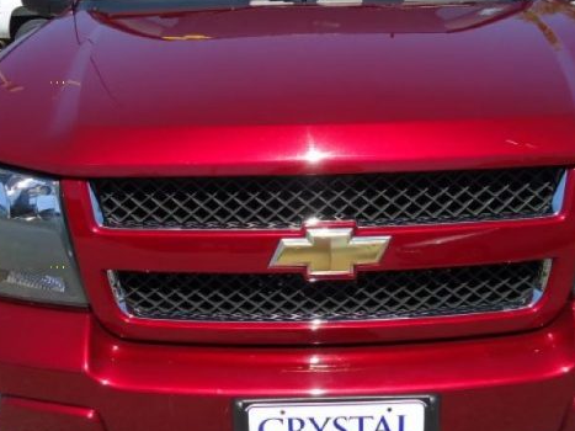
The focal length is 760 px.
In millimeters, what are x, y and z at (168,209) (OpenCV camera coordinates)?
(-230, -11, 1468)

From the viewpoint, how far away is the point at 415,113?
146cm

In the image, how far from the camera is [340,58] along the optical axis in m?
1.73

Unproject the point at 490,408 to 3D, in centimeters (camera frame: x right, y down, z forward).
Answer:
(39, 37, 144)

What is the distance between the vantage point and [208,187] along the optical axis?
1450mm

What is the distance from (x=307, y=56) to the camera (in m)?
1.74

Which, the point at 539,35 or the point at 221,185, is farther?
the point at 539,35

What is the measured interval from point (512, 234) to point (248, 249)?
51cm

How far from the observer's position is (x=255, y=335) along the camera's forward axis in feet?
4.95

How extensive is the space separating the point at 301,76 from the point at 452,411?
75 cm

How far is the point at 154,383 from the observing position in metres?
1.46

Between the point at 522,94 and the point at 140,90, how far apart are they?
2.63 feet

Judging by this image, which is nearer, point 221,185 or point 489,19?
point 221,185

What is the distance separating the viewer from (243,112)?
149 cm

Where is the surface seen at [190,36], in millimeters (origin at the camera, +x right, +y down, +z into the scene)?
(-253, -467, 1976)

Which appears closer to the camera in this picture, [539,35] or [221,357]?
[221,357]

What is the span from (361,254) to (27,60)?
3.42ft

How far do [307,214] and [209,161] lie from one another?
209 millimetres

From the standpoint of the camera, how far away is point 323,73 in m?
1.64

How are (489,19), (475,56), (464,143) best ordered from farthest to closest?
(489,19)
(475,56)
(464,143)

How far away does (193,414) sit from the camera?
145 cm

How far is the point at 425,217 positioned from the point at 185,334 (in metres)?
0.52

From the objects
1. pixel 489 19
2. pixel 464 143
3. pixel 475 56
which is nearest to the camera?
pixel 464 143
